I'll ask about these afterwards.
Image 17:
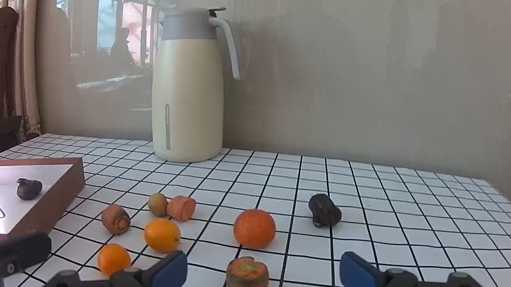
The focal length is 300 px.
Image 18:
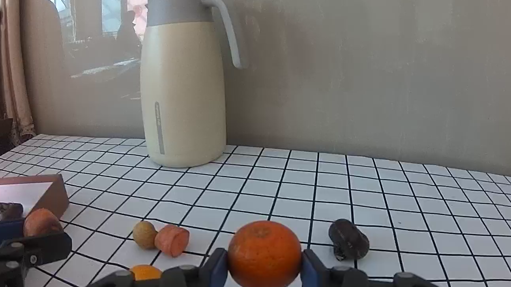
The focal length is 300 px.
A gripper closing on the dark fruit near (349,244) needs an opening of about 30 mm.
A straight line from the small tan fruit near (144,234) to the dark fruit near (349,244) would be 190 mm long.
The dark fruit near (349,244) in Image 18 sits 245 mm from the camera.
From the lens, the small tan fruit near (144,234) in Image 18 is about 264 mm away.
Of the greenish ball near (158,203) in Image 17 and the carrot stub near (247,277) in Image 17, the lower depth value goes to the carrot stub.
